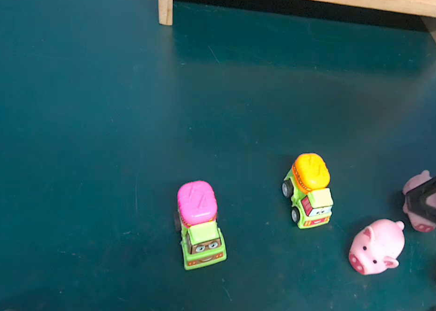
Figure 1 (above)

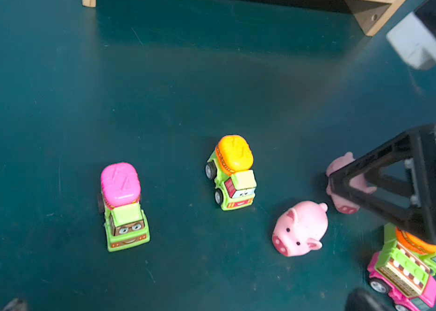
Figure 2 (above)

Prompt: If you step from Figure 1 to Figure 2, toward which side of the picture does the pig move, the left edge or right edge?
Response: Left edge.

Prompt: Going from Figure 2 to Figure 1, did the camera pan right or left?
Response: Left.

